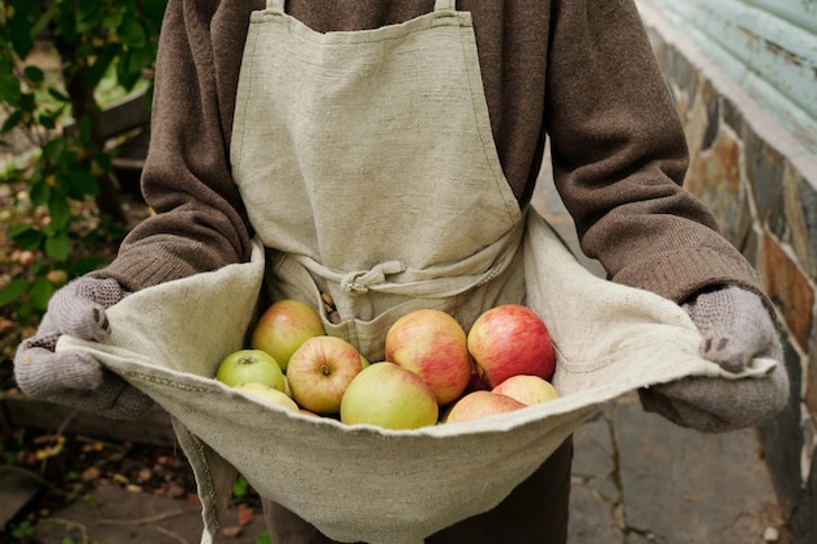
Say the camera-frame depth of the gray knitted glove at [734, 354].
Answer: 0.942 metres.
